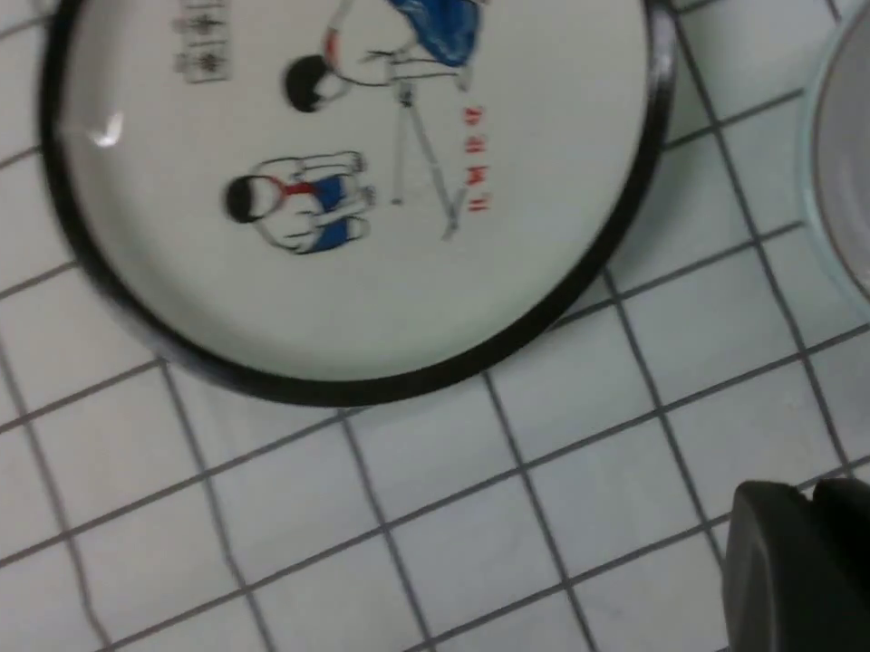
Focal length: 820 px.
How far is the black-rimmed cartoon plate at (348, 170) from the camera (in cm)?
24.3
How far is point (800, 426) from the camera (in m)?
0.262
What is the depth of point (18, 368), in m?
0.265
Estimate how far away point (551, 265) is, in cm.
25.4
